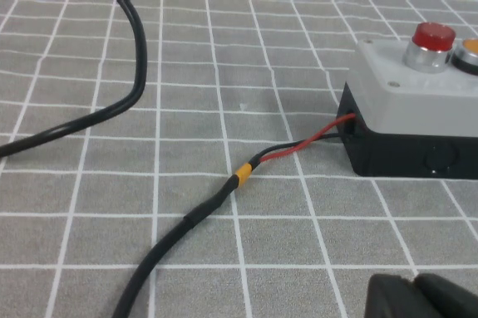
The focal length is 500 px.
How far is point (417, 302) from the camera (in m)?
0.10
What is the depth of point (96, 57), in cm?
44.0
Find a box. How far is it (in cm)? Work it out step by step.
Position in the image: (418, 95)
Edges: (410, 40), (410, 177)
Size in pixels = 177 - 40 = 137 px
Real size ~ 8.9 cm
Depth = focal length * real size / size in pixels = 500 * 8.9 / 137 = 32.5 cm
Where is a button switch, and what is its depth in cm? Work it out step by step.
Position in the image: (434, 37)
Edges: (421, 72), (439, 23)
Size in pixels = sqrt((439 - 421)**2 + (72 - 23)**2) = 52 px
Real size ~ 3.2 cm
Depth = focal length * real size / size in pixels = 500 * 3.2 / 52 = 30.8 cm
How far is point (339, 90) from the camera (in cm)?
42.4
